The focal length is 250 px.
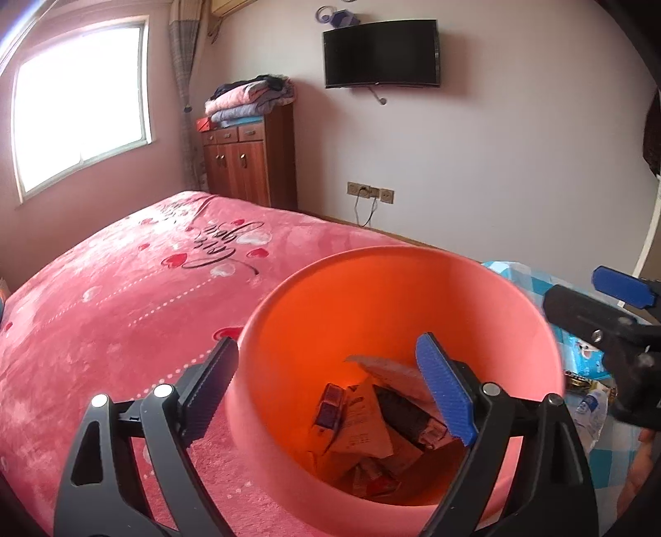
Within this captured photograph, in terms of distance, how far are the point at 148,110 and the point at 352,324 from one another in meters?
2.547

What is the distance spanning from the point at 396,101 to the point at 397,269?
1.424 meters

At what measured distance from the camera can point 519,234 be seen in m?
1.141

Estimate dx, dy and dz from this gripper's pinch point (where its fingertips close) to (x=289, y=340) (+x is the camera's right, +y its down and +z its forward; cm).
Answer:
(-2.9, 2.0, 5.8)

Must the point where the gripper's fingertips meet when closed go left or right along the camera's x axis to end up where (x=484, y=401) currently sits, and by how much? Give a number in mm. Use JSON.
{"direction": "right", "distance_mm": 52}

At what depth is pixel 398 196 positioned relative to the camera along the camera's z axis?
4.996 feet

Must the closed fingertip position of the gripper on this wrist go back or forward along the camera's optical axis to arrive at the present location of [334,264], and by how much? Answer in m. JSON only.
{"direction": "forward", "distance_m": 0.087}

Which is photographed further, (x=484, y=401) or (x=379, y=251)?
(x=379, y=251)

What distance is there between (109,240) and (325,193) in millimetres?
1483

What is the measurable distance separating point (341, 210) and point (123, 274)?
1.514 meters

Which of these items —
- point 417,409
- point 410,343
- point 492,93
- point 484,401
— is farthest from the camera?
point 492,93

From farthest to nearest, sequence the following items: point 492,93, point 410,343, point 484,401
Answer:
point 492,93, point 410,343, point 484,401

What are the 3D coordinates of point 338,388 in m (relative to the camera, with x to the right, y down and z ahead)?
(0.012, 0.122, 0.241)

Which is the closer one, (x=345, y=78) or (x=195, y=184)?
(x=345, y=78)

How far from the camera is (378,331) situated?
0.248 meters

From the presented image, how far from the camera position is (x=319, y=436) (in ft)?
0.684

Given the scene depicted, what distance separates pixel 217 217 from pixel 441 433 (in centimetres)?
97.0

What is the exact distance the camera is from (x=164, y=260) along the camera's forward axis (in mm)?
658

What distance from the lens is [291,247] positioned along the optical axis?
26.76 inches

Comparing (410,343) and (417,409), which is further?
(410,343)

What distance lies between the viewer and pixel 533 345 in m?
0.131

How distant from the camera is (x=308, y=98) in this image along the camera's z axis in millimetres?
1499

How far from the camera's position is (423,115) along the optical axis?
1166mm

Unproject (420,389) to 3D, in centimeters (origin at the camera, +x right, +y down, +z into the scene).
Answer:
(8.7, 11.1, 20.5)

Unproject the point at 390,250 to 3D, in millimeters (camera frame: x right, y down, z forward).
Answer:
(59, -18, 229)

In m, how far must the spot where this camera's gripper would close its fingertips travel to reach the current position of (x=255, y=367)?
0.050

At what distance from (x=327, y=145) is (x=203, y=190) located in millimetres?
1388
